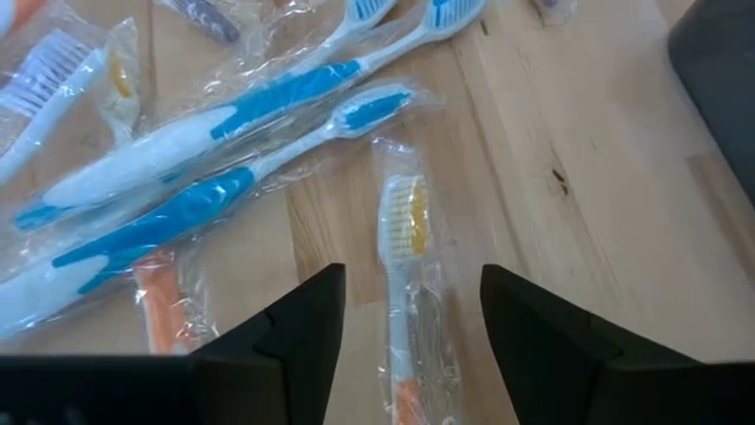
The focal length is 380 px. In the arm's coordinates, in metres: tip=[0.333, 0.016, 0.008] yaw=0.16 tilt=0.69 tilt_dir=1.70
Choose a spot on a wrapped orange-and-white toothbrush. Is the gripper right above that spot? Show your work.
Wrapped orange-and-white toothbrush: at (404, 272)
Where the gripper would land: (406, 289)
Error right in the picture ≈ -0.001 m
Error up in the picture ≈ 0.006 m
Picture right, in the arm's axes = (cos(yaw), sin(yaw)) = (cos(0.16), sin(0.16)) = (0.987, 0.159)
Picture up, in the arm's axes = (-sin(yaw), cos(yaw)) = (-0.159, 0.987)
Move = error right × picture right + error up × picture up = -0.001 × (0.987, 0.159) + 0.006 × (-0.159, 0.987) = (-0.002, 0.006) m
Goal = tip + move = (0.333, 0.016) + (-0.002, 0.006) = (0.331, 0.022) m
Distance to move = √((-0.002)² + 0.006²) = 0.006 m
Lined up (within 0.02 m)? 0.006 < 0.02, so yes
